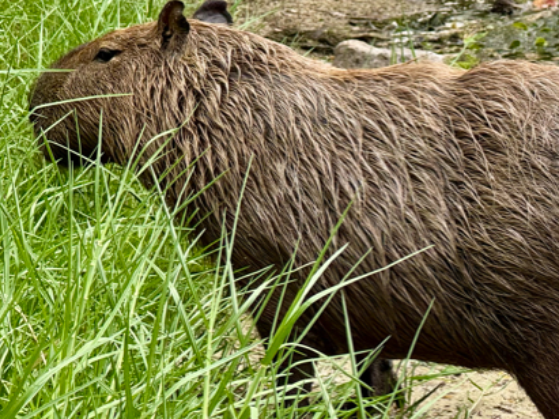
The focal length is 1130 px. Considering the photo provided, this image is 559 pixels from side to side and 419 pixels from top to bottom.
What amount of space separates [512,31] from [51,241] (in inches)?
218

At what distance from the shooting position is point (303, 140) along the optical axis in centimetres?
367

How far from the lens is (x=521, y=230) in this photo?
11.0 ft

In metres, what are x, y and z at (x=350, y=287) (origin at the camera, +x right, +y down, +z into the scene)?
(0.22, 0.24, 3.54)

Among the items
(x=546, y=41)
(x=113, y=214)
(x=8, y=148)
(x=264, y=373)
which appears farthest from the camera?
(x=546, y=41)

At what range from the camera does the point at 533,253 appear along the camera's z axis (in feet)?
11.0

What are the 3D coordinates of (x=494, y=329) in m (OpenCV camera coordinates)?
(0.66, 0.37, 3.43)

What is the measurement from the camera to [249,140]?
3702 mm

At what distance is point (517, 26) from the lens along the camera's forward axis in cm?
829

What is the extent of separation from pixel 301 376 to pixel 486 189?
0.87m

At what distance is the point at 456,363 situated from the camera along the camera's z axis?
357 cm

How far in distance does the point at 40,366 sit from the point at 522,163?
156 cm

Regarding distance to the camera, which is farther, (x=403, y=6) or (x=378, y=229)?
(x=403, y=6)

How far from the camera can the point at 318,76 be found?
12.6ft

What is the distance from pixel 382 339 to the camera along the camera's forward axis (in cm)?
364

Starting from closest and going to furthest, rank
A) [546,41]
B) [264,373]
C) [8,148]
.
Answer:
1. [264,373]
2. [8,148]
3. [546,41]

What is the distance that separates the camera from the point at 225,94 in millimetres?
3790

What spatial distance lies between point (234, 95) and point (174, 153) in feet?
0.90

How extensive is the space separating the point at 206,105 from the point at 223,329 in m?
1.27

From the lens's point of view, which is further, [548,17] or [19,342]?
[548,17]

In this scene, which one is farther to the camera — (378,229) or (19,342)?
(378,229)

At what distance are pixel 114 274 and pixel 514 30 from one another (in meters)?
5.70

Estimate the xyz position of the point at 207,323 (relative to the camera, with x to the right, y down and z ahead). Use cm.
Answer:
(-17, 27, 272)
